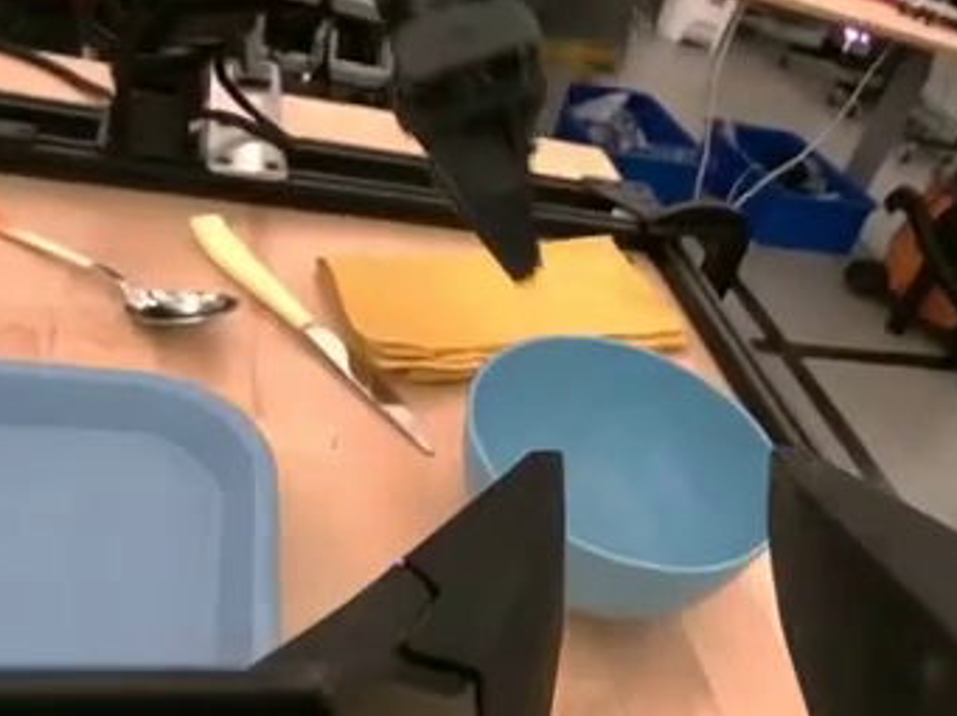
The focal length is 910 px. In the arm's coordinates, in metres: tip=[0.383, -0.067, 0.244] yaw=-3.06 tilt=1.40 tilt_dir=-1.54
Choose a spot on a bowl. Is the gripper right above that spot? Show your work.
Bowl: pixel (618, 478)
Spot straight below the gripper: below the picture
Gap right in the picture ≈ 0.075 m
Gap up in the picture ≈ 0.266 m
Picture right, in the arm's axes = (cos(yaw), sin(yaw)) = (cos(-3.06), sin(-3.06)) = (-0.997, -0.082)
Picture up, in the arm's axes = (-sin(yaw), cos(yaw)) = (0.082, -0.997)
Move = gap right × picture right + gap up × picture up = 0.075 × (-0.997, -0.082) + 0.266 × (0.082, -0.997) = (-0.053, -0.271) m
Goal = tip + move = (0.383, -0.067) + (-0.053, -0.271) = (0.330, -0.338) m
Length of the move = √((-0.053)² + (-0.271)²) = 0.276 m
Lined up (within 0.02 m)? 0.276 ≥ 0.02, so no
